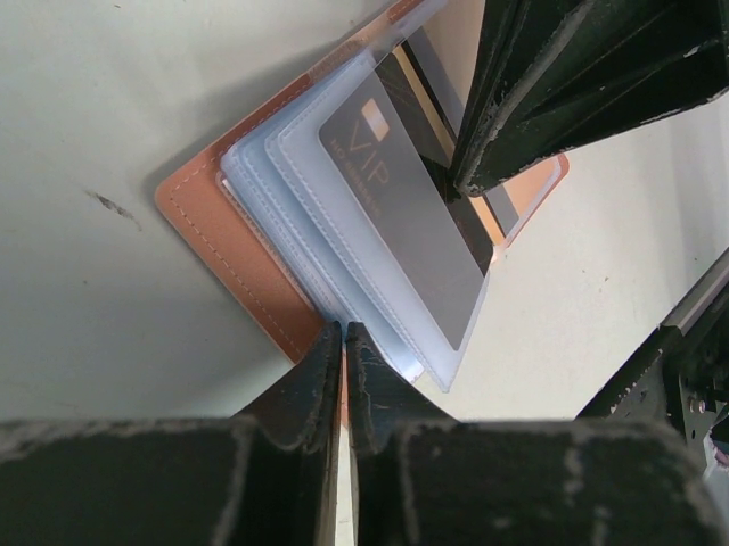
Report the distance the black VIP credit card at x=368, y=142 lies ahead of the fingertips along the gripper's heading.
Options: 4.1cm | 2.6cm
4.1cm
